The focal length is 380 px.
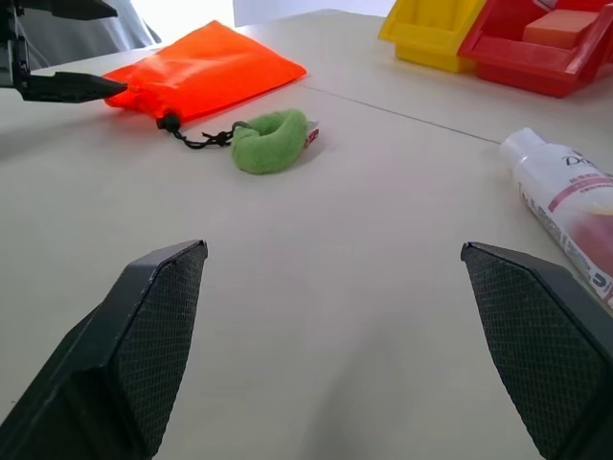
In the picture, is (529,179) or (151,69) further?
(151,69)

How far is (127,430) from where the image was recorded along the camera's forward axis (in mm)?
61

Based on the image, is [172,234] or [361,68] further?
[361,68]

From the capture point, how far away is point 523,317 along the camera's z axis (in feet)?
0.242

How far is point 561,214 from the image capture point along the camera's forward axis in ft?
0.631

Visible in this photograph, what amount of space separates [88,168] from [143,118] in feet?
0.318

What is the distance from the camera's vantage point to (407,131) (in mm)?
322

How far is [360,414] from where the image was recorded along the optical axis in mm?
138

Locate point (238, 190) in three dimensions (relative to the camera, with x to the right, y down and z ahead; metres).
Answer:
(-0.045, -0.028, 0.267)

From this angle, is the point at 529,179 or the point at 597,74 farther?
the point at 597,74

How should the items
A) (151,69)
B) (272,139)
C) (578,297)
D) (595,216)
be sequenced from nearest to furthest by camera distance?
1. (578,297)
2. (595,216)
3. (272,139)
4. (151,69)

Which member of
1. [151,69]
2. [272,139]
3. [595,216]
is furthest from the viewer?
[151,69]

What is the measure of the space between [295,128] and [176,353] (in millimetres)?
233

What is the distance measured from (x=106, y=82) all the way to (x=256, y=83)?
5.77 inches

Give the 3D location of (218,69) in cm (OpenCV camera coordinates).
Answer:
(-8.6, -16.5, 39.0)

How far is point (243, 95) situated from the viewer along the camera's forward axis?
399mm

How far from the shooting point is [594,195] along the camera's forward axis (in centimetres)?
18.5

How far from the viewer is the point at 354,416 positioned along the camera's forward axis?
0.453 feet

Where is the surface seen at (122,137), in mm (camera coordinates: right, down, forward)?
(-166, -85, 350)

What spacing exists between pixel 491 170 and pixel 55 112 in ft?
1.448

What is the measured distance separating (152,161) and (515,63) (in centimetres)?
35.2

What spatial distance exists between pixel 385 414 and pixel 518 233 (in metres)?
0.138

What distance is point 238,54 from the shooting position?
1.388 ft
